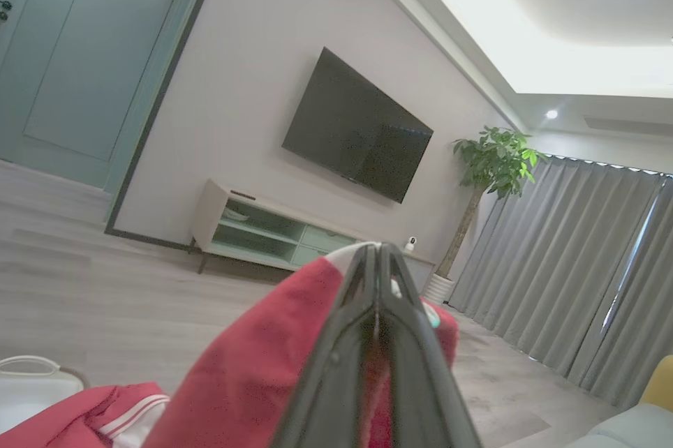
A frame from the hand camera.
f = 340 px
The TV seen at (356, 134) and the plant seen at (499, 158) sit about 146.6 cm from each other.
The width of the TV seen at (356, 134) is 70.7 cm.
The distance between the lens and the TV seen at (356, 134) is 260.6 cm.
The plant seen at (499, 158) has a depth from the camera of 324.7 cm.
